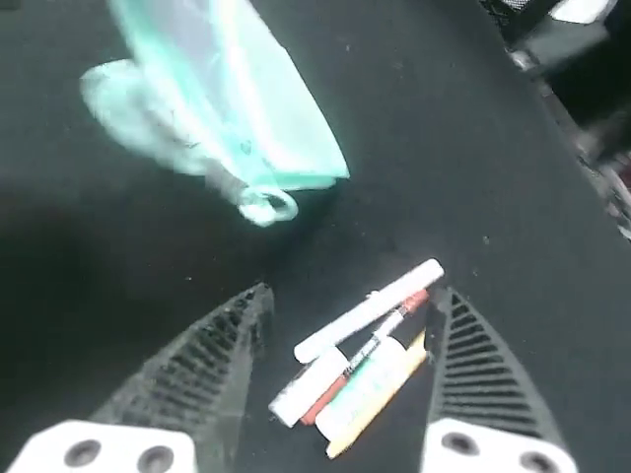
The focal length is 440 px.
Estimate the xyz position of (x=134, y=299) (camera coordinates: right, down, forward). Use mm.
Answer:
(-121, 40, 284)

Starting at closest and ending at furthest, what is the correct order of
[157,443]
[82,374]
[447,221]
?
[157,443], [82,374], [447,221]

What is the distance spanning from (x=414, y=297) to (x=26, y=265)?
26.2cm

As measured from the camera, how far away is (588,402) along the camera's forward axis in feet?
1.207

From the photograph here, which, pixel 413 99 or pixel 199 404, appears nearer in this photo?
pixel 199 404

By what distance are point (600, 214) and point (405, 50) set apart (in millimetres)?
240

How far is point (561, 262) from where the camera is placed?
0.395 metres

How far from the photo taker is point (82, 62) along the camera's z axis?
0.312 m

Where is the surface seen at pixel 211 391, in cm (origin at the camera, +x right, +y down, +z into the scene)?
(-2.3, 3.2, 9.1)

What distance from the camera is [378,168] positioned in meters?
0.363

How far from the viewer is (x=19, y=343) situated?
0.847ft

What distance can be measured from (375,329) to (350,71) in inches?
8.48

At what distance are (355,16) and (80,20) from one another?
0.219 metres

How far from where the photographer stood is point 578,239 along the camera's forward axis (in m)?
0.408

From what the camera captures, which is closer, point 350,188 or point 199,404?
point 199,404

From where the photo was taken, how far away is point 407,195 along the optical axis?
365 millimetres

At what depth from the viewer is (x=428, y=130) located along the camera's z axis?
38.7 cm

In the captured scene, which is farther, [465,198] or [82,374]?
[465,198]

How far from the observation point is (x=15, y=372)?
0.254 m

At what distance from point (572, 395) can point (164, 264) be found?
336 millimetres

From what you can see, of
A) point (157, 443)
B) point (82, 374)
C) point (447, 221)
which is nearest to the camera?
point (157, 443)

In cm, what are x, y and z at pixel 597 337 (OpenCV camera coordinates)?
(23.7, 8.7, 38.7)

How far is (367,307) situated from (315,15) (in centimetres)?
25.1
